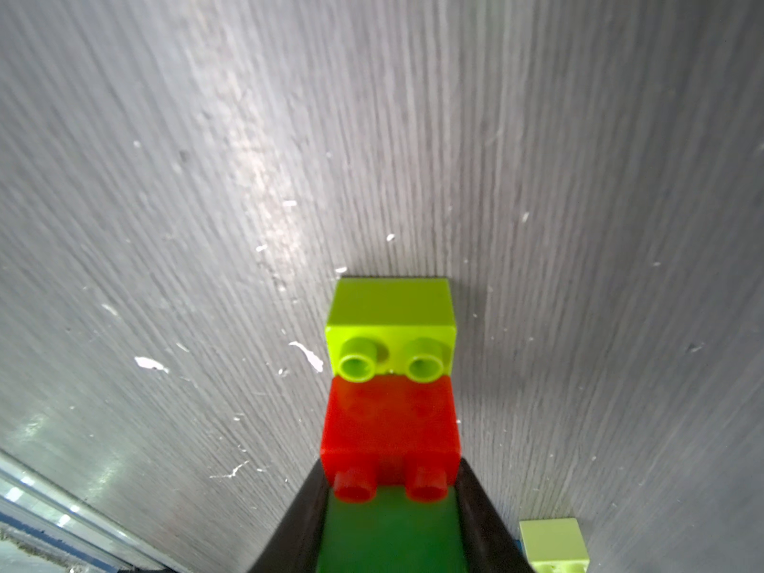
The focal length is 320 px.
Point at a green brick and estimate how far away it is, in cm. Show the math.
Position in the image: (389, 536)
Edges: (323, 529), (460, 529)
Size in the image = 460 - 323 = 137 px
Actual size ≈ 3.0 cm
Depth = focal length × actual size / size in the image = 320 × 3.0 / 137 = 7.0 cm
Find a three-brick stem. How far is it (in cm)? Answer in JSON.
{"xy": [389, 422], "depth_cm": 7.5}
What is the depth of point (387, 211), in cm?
8.0
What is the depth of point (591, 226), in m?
0.080
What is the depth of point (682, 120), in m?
0.066
